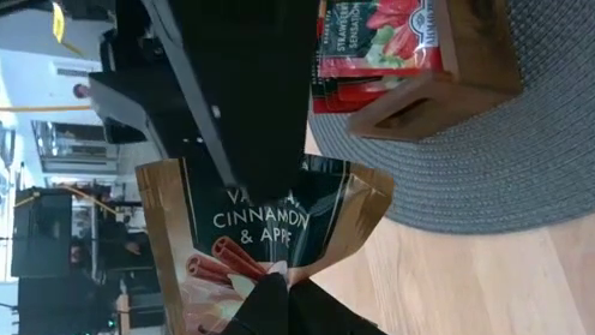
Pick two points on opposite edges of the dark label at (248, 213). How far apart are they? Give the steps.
Real span ≈ 3.9 cm
Edge pixels: (190, 215), (340, 210)
Apparent span = √((340 − 190)² + (215 − 210)²) = 150 px
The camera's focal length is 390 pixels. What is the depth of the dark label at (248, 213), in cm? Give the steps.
Distance = focal length × real span / apparent span = 390 × 3.9 / 150 = 10.1 cm
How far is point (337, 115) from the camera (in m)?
0.359
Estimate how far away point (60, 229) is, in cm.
255.7
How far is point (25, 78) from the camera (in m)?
3.554
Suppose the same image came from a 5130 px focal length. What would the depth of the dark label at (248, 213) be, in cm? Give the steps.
Distance = focal length × real span / apparent span = 5130 × 3.9 / 150 = 133.4 cm
